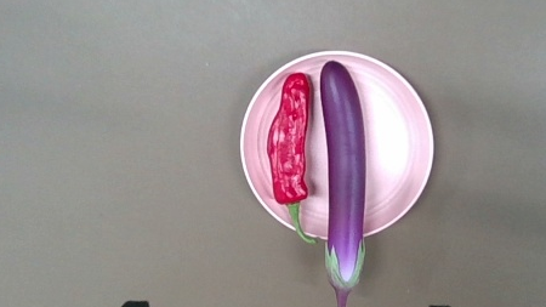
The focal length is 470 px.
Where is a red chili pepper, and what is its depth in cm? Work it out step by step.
Pixel: (289, 125)
Opposite edges: (287, 78), (291, 219)
Size in the image = sqrt((291 - 287)^2 + (219 - 78)^2) = 141 px
Real size: about 14.6 cm
Distance from the camera = focal length * real size / size in the image = 470 * 14.6 / 141 = 48.7 cm
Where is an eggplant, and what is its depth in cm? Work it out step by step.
Pixel: (343, 119)
Opposite edges: (341, 64), (348, 293)
Size in the image = sqrt((348 - 341)^2 + (293 - 64)^2) = 229 px
Real size: about 22.8 cm
Distance from the camera = focal length * real size / size in the image = 470 * 22.8 / 229 = 46.8 cm
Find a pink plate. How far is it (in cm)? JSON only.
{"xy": [397, 125], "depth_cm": 49.1}
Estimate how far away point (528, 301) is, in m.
0.52
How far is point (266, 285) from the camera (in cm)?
55.3
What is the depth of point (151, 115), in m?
0.53
